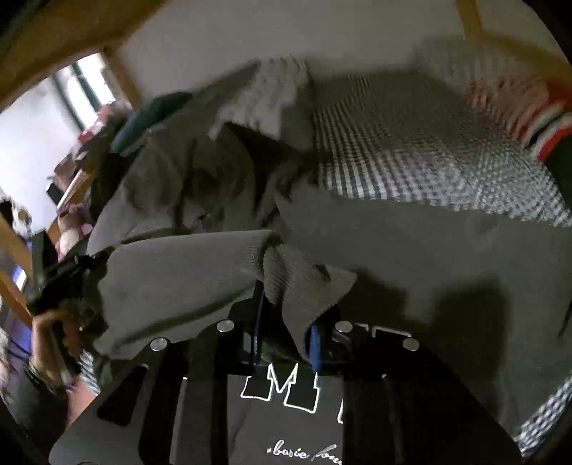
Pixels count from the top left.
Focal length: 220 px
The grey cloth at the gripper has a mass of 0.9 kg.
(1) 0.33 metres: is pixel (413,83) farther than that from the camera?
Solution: Yes.
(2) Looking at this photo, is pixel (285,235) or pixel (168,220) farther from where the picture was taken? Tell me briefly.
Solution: Farther: pixel (168,220)
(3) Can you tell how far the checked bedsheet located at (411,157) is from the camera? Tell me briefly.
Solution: Depth: 0.317 metres.
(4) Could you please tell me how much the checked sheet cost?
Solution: I'm sorry, but the photo can't show what the sheet cost.
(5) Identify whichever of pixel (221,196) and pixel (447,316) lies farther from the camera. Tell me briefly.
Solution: The farther one is pixel (221,196).
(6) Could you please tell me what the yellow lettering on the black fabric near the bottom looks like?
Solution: The lettering is actually white, not yellow.
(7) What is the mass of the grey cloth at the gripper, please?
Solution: It is 0.9 kg.
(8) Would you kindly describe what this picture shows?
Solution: A black gripper is at the bottom of the view, over rumpled grey and black fabric spread on a checked sheet, with a person's hand and another black device at the left.
